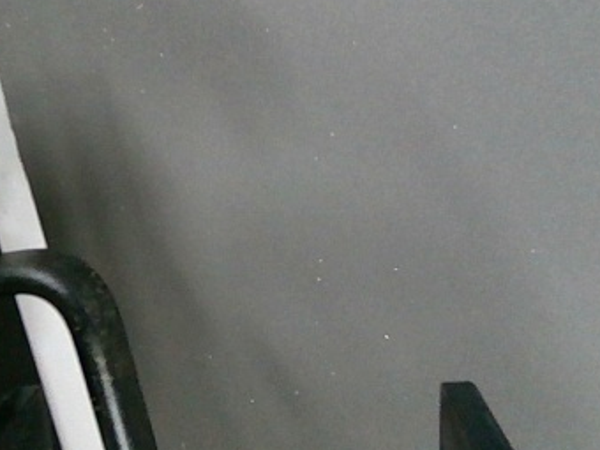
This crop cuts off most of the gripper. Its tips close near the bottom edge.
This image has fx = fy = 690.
The fingertips will meet the black handle located at (105, 396) after a gripper-frame move of 0.030 m left, 0.014 m up and 0.013 m back.
